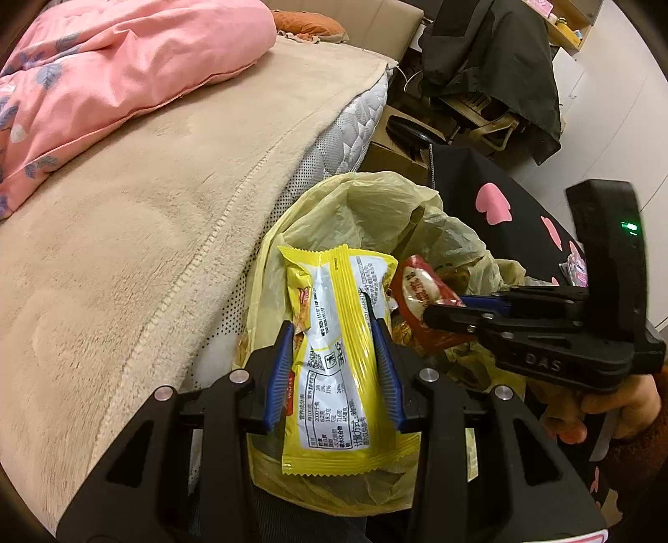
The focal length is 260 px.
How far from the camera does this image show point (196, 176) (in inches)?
5.64

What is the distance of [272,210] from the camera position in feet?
0.490

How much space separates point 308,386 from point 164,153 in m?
0.181

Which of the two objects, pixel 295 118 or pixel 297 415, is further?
pixel 295 118

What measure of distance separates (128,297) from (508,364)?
18.8cm

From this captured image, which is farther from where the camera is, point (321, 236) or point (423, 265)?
point (423, 265)

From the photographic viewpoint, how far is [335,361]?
0.104 metres

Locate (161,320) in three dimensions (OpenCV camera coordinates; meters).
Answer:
(-0.075, 0.024, 0.094)

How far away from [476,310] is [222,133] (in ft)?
0.749

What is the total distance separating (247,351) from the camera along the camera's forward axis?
116mm

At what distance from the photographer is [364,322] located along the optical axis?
0.368 ft

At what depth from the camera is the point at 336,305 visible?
11.8cm

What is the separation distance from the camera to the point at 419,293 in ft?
0.584

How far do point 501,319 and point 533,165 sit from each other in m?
1.564

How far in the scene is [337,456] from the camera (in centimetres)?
8.5

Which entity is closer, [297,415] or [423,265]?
[297,415]

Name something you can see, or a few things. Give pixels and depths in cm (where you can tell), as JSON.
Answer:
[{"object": "pink duvet", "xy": [104, 62]}, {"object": "pale yellow trash bag", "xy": [375, 200], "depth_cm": 19.7}, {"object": "red wrapper", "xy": [417, 288], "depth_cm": 18.0}, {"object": "yellow snack wrapper", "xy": [338, 355], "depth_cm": 10.5}, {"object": "bed", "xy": [167, 188], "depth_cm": 13.2}]

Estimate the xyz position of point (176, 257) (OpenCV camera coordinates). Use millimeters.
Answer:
(-78, -5, 112)
